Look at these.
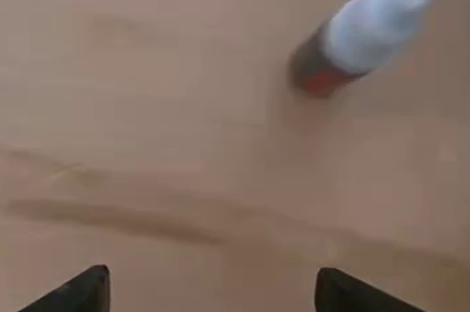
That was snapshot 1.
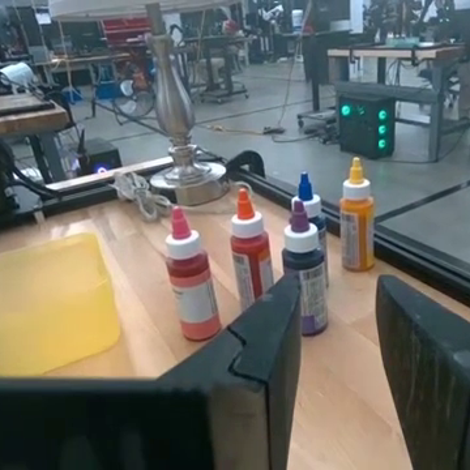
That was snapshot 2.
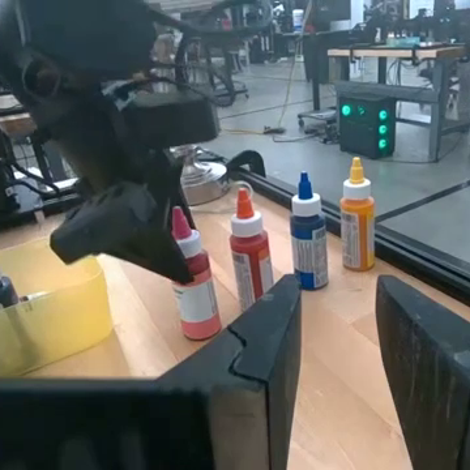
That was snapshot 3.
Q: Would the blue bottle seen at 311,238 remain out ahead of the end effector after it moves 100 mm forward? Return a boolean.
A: True
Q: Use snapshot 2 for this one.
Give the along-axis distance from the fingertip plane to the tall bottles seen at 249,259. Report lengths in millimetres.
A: 243 mm
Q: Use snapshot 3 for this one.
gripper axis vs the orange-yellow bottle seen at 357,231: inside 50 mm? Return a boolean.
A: False
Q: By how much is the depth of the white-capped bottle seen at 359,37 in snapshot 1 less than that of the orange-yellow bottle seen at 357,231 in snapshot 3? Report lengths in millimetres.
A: 337 mm
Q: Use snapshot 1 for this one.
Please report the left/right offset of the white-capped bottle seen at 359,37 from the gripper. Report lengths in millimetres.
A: 34 mm to the right
